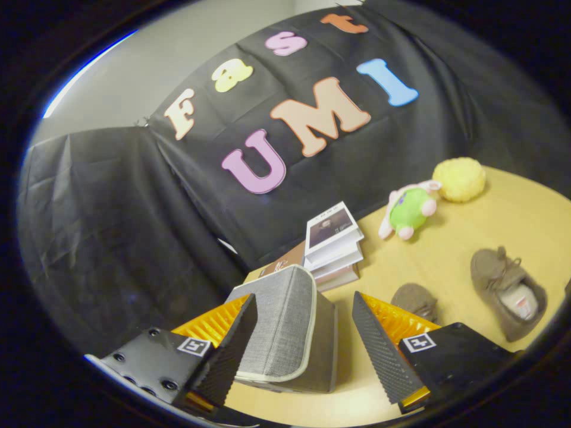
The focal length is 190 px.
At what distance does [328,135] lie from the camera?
2.637 feet

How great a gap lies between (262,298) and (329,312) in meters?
0.15

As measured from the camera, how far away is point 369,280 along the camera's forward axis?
42.6 cm

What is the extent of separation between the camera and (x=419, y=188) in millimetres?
460

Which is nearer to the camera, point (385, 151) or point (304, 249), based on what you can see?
point (304, 249)

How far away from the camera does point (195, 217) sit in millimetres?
1044

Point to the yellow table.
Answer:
(474, 237)

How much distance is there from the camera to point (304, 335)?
0.22 metres

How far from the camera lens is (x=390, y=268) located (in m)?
0.41

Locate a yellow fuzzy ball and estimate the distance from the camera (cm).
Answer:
(459, 179), 37.2 cm

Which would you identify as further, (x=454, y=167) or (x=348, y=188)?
(x=348, y=188)

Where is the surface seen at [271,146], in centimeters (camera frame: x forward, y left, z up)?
(90.1, 7.4, 37.7)

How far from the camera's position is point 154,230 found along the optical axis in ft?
2.63

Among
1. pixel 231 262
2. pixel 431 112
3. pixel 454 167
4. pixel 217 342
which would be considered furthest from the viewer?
pixel 231 262

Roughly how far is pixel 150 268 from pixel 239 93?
1049mm

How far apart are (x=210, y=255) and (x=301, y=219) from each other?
0.54 metres

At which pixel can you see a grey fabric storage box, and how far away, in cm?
[290, 324], 22.6 cm

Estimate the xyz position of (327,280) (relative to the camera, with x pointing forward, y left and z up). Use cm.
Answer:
(47.7, -10.8, -20.0)

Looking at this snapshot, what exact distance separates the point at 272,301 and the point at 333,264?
0.797ft

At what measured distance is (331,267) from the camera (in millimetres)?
482
